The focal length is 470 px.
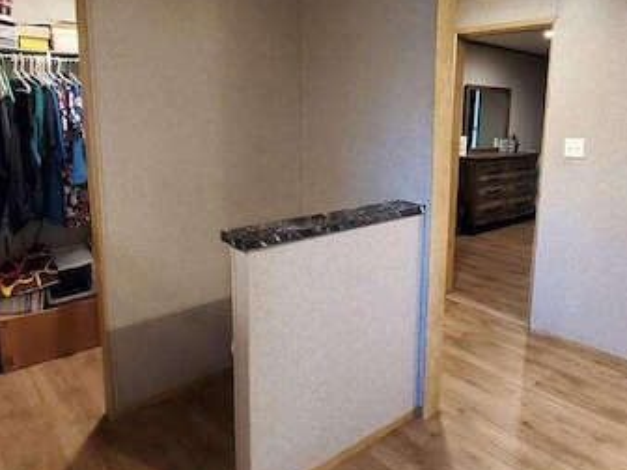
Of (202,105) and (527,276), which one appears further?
(527,276)

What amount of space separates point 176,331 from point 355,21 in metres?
1.79

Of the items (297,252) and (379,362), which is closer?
(297,252)

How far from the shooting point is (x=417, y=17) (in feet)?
6.19

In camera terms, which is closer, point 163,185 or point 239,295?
point 239,295

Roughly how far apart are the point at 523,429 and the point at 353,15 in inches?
83.7

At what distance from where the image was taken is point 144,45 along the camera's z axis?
2.10 meters

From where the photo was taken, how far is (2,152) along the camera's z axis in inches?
104

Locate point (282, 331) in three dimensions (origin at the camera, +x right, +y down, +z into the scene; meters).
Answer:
(-0.09, 0.32, 1.75)

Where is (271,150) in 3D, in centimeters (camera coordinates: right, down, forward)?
(-22, -49, 262)

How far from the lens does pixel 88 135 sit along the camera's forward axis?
2.08 metres

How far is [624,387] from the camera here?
8.35 ft

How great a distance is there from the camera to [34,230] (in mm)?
3168

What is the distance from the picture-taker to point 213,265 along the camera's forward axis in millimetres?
2608

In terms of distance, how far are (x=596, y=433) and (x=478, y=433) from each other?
54 cm

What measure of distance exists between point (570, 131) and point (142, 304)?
101 inches

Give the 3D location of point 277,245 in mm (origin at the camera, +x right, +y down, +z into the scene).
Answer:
(-111, 19, 1630)

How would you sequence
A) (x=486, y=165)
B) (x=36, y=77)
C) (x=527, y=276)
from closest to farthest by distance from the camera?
1. (x=36, y=77)
2. (x=527, y=276)
3. (x=486, y=165)

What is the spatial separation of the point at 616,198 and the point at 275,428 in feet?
7.22

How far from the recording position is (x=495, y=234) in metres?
5.40

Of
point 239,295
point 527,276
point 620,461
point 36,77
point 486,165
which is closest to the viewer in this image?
point 239,295

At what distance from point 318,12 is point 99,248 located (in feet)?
5.20

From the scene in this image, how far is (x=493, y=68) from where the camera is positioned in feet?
17.2
